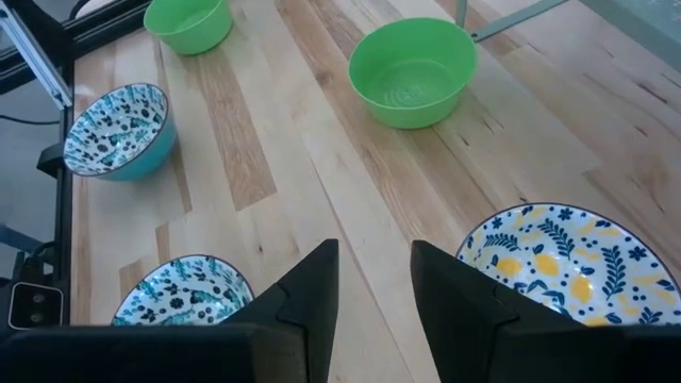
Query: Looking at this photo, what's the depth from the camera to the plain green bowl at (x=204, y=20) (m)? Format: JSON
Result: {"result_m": 0.437}
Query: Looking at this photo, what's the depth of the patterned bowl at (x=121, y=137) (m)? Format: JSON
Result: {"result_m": 0.403}
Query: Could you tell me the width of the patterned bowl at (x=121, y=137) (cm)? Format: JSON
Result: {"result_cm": 11.9}
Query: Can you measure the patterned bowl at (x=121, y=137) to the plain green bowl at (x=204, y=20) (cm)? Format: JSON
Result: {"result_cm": 17.9}
